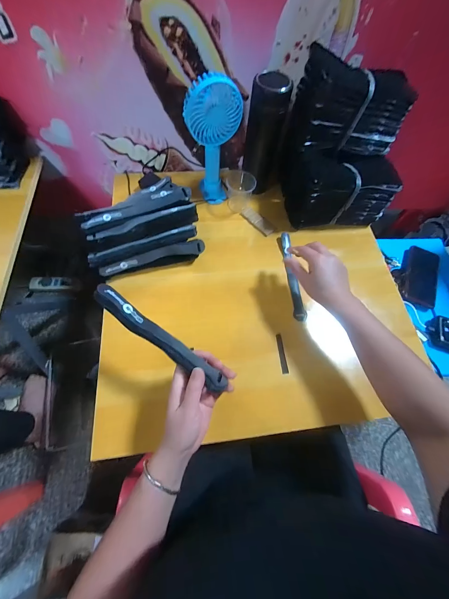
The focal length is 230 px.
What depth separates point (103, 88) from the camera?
47.5cm

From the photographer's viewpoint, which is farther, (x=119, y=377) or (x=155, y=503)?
(x=119, y=377)

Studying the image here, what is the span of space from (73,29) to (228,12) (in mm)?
268

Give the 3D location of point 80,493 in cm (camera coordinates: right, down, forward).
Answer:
(-48.1, 64.8, 78.5)

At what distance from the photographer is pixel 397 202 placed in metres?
1.27

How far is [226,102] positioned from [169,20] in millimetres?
158

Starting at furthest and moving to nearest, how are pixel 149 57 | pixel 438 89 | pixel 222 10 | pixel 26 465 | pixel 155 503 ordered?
1. pixel 438 89
2. pixel 26 465
3. pixel 149 57
4. pixel 222 10
5. pixel 155 503

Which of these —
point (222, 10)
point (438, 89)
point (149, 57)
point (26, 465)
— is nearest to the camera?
point (222, 10)

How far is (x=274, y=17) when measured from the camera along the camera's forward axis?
412 mm

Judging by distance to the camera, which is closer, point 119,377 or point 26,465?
point 119,377

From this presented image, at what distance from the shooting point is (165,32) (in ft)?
1.36

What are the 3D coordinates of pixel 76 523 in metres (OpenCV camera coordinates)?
(-0.398, 0.603, 0.632)

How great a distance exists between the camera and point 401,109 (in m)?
0.49

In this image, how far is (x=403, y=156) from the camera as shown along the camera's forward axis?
1201 millimetres

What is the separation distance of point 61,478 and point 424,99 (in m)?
2.09

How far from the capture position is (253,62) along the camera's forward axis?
1.512 ft

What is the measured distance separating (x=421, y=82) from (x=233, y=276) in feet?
4.43

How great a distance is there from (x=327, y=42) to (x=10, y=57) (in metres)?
0.59

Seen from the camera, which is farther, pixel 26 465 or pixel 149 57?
pixel 26 465

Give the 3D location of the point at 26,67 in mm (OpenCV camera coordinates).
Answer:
(-370, -435, 440)

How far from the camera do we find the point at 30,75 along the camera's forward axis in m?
0.45

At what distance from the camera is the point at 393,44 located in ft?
3.44

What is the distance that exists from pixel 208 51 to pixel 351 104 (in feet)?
0.94
